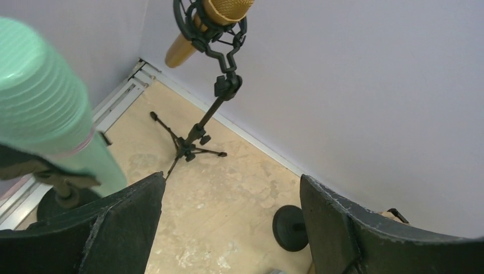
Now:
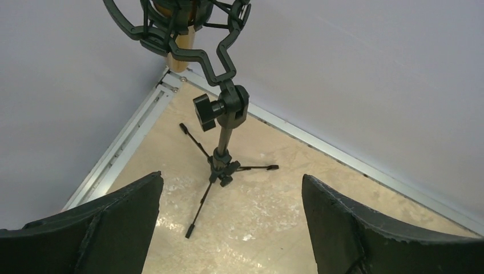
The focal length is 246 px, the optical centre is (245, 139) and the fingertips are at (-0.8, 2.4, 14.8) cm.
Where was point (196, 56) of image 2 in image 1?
[218, 56]
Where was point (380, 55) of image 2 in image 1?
[302, 79]
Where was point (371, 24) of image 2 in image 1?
[298, 59]
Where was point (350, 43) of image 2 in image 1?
[285, 69]
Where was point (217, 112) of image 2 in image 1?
[226, 86]
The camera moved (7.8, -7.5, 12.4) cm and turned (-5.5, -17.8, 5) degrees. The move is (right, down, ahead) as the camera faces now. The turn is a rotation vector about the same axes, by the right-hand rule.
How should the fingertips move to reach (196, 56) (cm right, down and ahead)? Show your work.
Match in image 1: (218, 56)
Lens distortion: small
Corrected for the turn = (218, 56) rotated by (5.5, 17.8, -5) degrees = (287, 27)
Parallax in x = 287 - 196 = 91 px
Pixels from centre = 287 - 245 = 42 px
Depth = (focal length * move right - pixels from centre * move ahead) / parallax = (246 * 7.8 - 42 * 12.4) / 91 = (1918.8 - 520.8) / 91 = 1398 / 91 = 15.4 cm
Right of the camera = (x - centre x) * depth / focal length = (196 - 245) * 15.4 / 246 = -3.1 cm
Down from the camera = (y - centre y) * depth / focal length = (56 - 139) * 15.4 / 246 = -5.2 cm
From the fingertips = (right, down, depth) - fingertips = (-3.1, -5.2, 15.4) - (-0.8, 2.4, 14.8) = (-2.3, -7.6, 0.6) cm
Is that point where the fingertips would close? no
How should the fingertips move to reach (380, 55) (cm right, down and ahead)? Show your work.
Match in image 1: (302, 79)
Lens distortion: small, but the point shifts too little to triangulate reliably
Depth ~ 28.5 cm
Right of the camera ~ 15.8 cm
Down from the camera ~ -9.8 cm
From the fingertips = (right, down, depth) - fingertips = (15.8, -9.8, 28.5) - (-0.8, 2.4, 14.8) = (16.6, -12.2, 13.7) cm
Is that point where the fingertips would close? no
